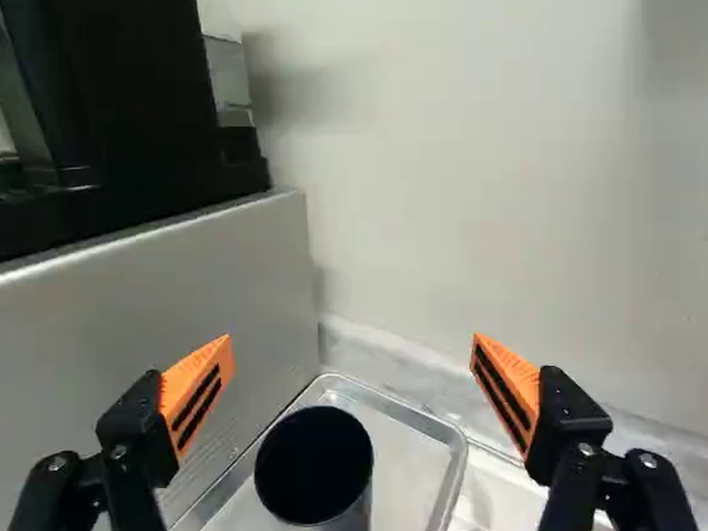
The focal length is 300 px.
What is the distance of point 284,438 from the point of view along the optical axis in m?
0.25

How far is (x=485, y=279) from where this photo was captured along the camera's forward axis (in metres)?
0.36

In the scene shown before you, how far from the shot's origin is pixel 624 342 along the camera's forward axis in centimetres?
31.1

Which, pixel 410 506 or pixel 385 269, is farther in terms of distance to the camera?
pixel 385 269

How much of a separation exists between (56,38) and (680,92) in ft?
1.46

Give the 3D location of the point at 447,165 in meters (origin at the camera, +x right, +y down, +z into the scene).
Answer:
(0.103, -0.110, 0.339)

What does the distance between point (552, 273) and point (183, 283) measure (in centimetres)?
36.3

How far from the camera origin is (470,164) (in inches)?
12.87

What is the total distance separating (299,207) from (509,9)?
0.27 meters

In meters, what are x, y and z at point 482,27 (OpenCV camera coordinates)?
(0.118, -0.218, 0.279)

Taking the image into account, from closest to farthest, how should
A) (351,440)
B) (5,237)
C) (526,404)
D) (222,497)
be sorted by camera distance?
(526,404) → (5,237) → (351,440) → (222,497)

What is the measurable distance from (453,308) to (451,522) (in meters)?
0.24

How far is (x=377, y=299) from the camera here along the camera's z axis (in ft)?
1.51

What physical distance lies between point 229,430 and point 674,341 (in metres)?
0.47

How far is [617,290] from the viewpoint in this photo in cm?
29.8

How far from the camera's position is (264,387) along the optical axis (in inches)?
14.90

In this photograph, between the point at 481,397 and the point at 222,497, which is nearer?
the point at 222,497

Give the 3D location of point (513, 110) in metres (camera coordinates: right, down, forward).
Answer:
(0.151, -0.148, 0.291)

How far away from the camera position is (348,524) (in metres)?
0.19

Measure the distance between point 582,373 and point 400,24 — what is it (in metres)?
0.43

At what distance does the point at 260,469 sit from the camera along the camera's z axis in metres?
0.22

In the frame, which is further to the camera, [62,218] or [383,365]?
[383,365]

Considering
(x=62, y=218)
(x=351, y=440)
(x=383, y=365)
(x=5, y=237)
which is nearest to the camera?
(x=5, y=237)
